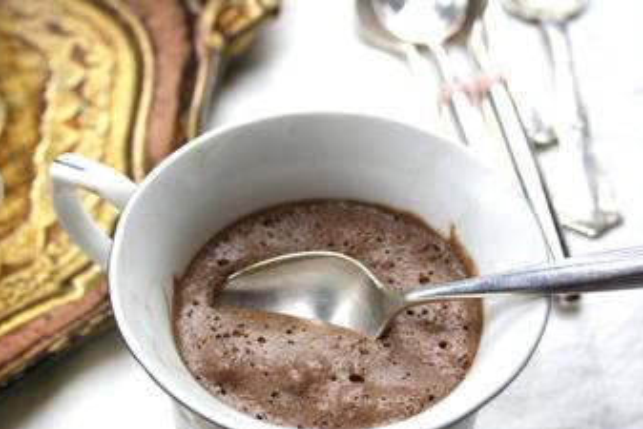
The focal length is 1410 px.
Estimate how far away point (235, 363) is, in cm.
31.0
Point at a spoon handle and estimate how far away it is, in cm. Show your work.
Pixel: (575, 142)
Endpoints: (552, 21), (594, 235)
Span in pixels = sqrt((594 - 552)**2 + (235 - 21)**2) = 218 px
True span ~ 6.0 cm
Depth = focal length * true span / span in pixels = 1410 * 6.0 / 218 = 38.8 cm
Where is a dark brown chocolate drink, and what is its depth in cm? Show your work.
Pixel: (315, 349)
Endpoints: (174, 323), (479, 323)
Span in pixels = 479 - 174 = 305 px
True span ~ 6.7 cm
Depth = focal length * true span / span in pixels = 1410 * 6.7 / 305 = 31.0 cm
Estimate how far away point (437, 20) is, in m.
0.42
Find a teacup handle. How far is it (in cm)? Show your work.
Pixel: (75, 206)
Endpoints: (77, 155), (103, 267)
Span in pixels = sqrt((103 - 77)**2 + (267 - 155)**2) = 115 px
True span ~ 2.6 cm
Depth = focal length * true span / span in pixels = 1410 * 2.6 / 115 = 31.9 cm
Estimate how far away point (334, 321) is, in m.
0.31
